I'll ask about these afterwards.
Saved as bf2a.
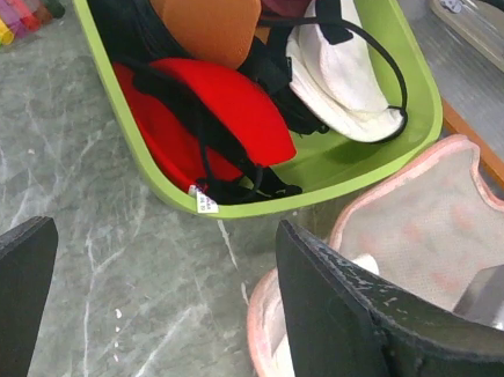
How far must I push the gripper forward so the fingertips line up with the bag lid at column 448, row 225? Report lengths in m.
0.183 metres.
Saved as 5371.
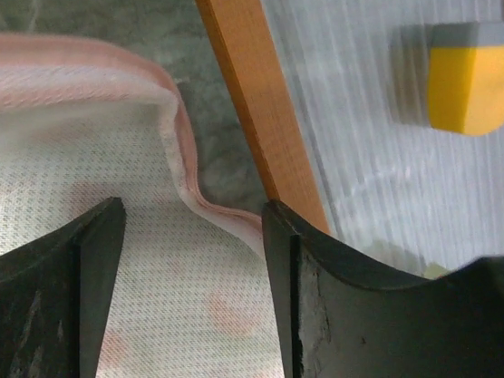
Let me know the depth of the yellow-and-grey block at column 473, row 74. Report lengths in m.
0.174 metres.
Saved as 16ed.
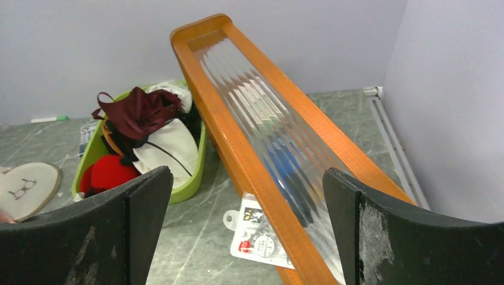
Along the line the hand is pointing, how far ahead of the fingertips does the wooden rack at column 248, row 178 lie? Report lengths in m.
0.043 metres.
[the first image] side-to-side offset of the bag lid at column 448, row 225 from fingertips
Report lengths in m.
0.258 metres right.
